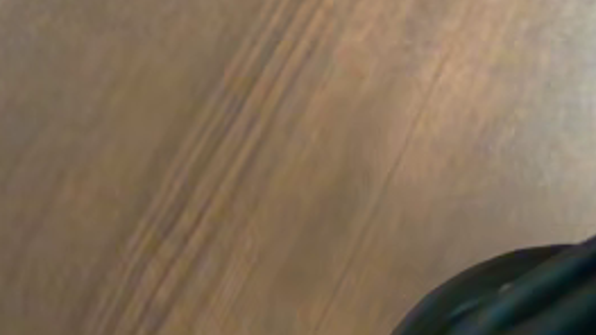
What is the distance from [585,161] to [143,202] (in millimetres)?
229

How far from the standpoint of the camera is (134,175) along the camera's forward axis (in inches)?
15.81

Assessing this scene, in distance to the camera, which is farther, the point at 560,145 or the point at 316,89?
the point at 316,89

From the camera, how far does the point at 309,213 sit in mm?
379

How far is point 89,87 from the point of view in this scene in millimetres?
418

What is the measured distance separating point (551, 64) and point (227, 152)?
0.18 m

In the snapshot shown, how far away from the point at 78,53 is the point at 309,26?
0.13 m

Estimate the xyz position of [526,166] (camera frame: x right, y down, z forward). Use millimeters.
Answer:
(117, -1, 364)

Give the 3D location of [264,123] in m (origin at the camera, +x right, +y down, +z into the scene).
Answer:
(-0.017, -0.023, 0.395)

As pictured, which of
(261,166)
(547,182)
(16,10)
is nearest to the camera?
(547,182)

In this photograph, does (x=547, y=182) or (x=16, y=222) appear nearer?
(x=547, y=182)

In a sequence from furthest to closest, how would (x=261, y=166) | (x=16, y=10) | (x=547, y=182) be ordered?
(x=16, y=10) > (x=261, y=166) > (x=547, y=182)

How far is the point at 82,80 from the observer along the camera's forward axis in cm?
42.0

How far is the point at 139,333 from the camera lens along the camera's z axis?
0.38 metres

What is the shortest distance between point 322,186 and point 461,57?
3.94 inches

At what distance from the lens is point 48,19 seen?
434 mm

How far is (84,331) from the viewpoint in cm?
38.7

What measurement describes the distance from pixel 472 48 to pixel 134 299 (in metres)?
0.22

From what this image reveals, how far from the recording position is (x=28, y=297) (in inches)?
15.62

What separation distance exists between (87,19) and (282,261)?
0.581ft

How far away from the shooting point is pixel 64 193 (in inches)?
16.01

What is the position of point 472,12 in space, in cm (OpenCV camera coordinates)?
(9.4, -8.4, 38.8)

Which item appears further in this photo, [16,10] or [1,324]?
[16,10]
